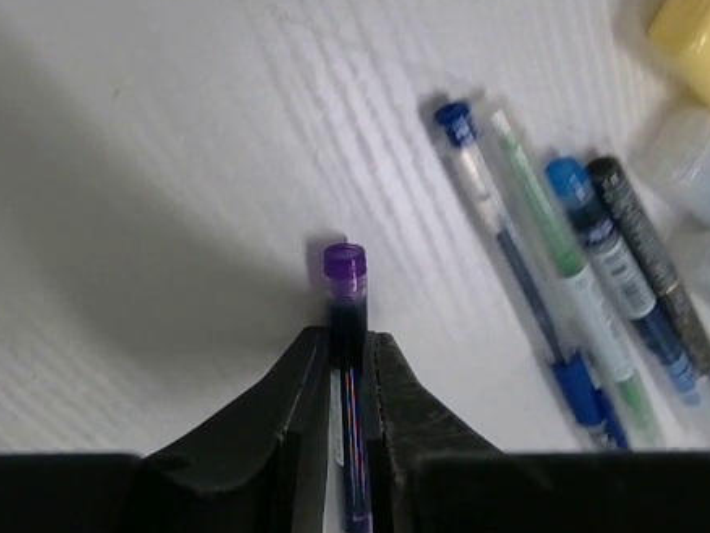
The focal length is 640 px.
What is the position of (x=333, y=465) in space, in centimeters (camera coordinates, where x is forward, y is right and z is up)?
(16.4, -0.6, -5.2)

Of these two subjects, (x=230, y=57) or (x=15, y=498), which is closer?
(x=15, y=498)

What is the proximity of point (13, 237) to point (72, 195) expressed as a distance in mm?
13

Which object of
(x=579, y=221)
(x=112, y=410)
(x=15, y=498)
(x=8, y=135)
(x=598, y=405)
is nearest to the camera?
(x=15, y=498)

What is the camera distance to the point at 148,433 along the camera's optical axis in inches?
5.65

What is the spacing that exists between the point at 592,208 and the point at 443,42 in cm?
5.9

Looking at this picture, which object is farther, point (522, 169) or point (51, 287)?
point (522, 169)

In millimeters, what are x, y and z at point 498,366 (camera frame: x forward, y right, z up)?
(179, 41, -29)

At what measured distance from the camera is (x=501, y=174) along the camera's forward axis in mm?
154

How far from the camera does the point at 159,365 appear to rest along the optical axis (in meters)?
0.138

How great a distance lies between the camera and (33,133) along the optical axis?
11.2 centimetres

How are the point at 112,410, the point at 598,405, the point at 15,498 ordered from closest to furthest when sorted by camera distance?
the point at 15,498
the point at 112,410
the point at 598,405

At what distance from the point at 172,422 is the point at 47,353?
3.2 centimetres

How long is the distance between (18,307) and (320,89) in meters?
0.072

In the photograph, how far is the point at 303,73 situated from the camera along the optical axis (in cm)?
12.7

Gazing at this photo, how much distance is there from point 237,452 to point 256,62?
0.076 meters

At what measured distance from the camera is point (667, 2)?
15.0 cm

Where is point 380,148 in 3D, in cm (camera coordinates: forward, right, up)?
(13.9, 0.6, 2.6)

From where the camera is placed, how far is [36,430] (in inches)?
5.23

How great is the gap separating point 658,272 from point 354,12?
11.5 cm

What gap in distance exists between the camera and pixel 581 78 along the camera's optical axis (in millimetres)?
153

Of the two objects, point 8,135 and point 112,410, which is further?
point 112,410

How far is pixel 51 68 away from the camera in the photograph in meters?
0.110
